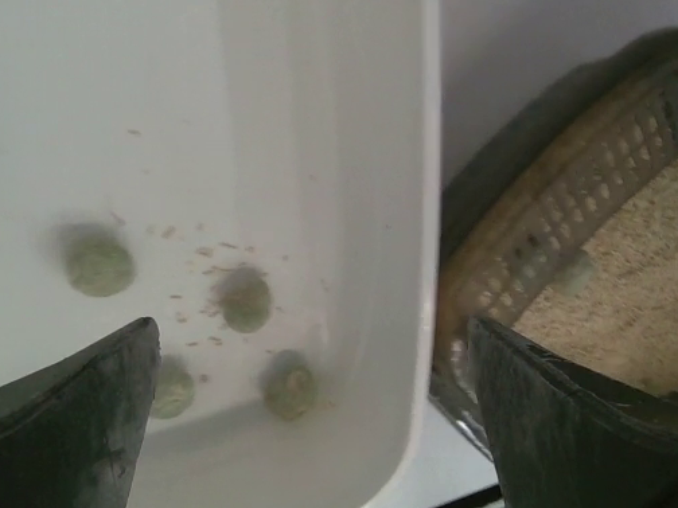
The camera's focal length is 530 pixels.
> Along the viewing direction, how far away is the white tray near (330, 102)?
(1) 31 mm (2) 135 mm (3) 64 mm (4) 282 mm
4
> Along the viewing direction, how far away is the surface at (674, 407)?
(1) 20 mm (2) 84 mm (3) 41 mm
2
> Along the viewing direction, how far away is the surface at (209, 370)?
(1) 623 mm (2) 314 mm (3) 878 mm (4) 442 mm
2
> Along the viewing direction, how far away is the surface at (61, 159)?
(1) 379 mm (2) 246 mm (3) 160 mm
2
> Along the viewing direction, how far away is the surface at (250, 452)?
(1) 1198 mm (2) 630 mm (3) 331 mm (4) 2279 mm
3
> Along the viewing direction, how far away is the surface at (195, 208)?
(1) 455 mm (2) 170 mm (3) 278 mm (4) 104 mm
3
